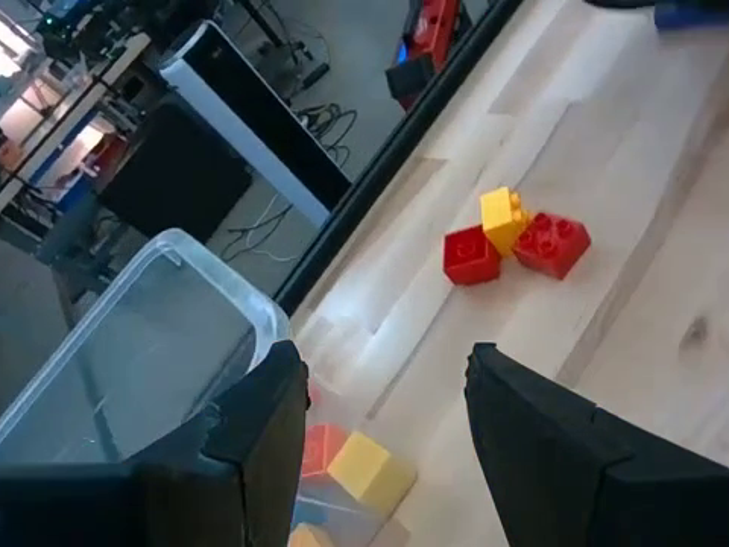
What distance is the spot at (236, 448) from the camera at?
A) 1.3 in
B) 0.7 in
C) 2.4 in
C) 2.4 in
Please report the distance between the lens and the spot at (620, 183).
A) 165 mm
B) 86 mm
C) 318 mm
C) 318 mm
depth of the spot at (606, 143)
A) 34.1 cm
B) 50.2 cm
A) 34.1 cm
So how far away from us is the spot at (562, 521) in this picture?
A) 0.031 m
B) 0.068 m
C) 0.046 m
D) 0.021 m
B) 0.068 m
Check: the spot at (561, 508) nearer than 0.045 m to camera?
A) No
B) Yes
A) No
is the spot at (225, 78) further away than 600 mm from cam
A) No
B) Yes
B) Yes
